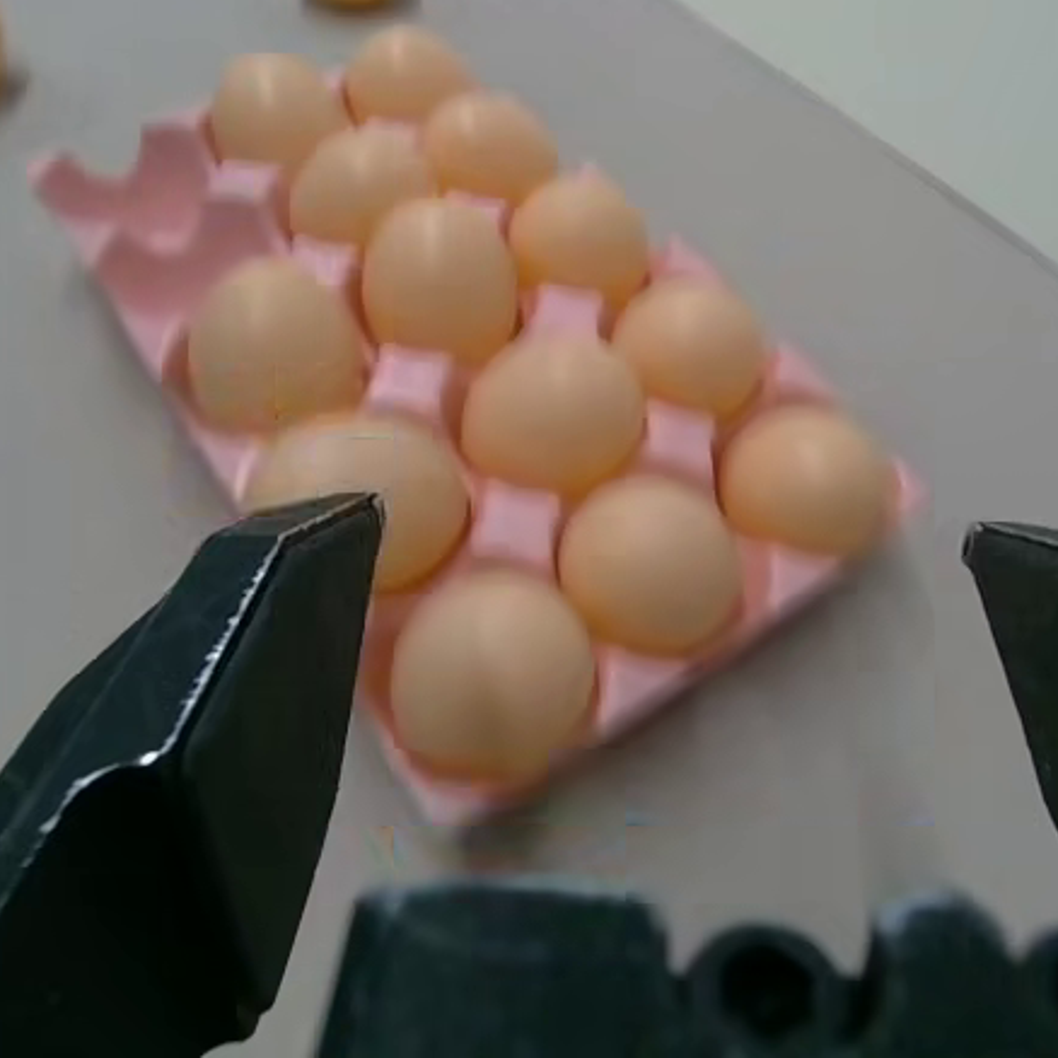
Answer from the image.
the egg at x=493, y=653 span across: 4.0 centimeters
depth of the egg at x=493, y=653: 17.7 centimeters
